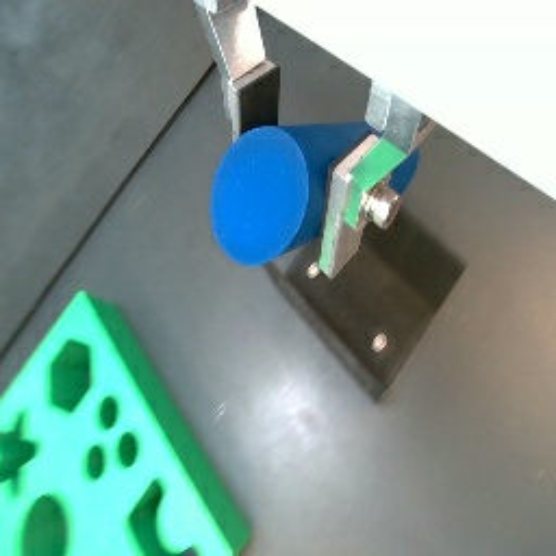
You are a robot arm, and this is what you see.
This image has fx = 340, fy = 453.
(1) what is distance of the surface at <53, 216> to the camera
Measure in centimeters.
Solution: It's roughly 38.2 centimeters from the lens.
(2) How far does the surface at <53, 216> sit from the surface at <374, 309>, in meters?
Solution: About 0.356 meters, straight-line.
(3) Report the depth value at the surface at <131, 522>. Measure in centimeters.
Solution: Roughly 27.2 centimeters.
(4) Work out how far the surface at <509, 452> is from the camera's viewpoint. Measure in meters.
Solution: I'd say 0.257 meters.
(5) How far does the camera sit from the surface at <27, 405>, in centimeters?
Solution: The depth is 31.6 centimeters.
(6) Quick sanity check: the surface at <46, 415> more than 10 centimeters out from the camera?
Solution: Yes.
